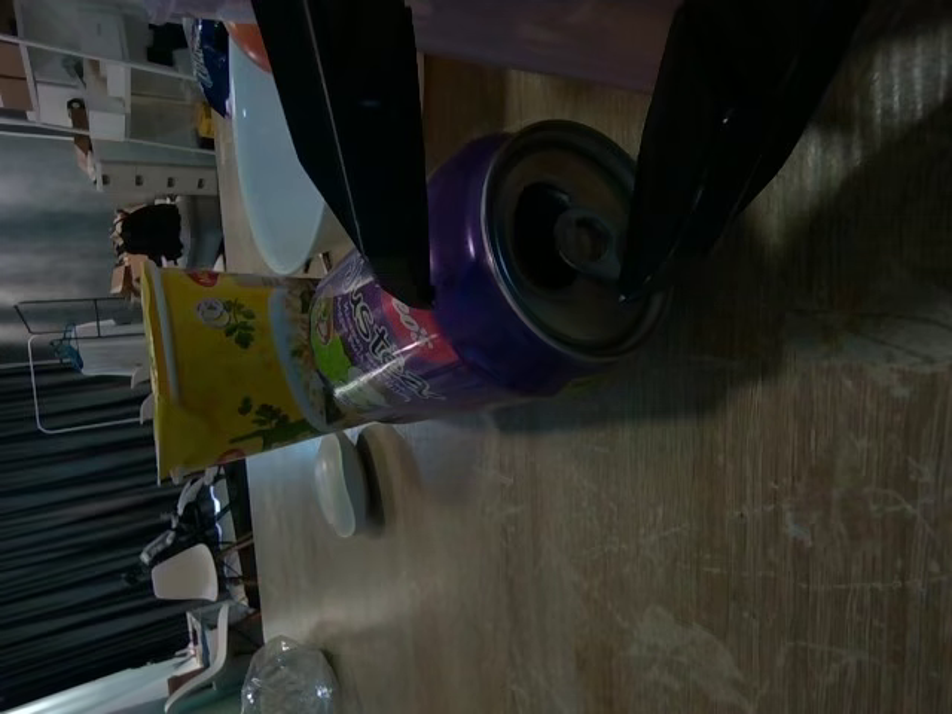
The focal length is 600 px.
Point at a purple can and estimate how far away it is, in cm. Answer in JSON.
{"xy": [527, 320], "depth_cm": 11.4}
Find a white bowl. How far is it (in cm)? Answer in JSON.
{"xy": [289, 216], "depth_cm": 29.4}
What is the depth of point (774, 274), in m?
0.128
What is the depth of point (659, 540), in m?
0.166
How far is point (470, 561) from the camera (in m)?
0.262
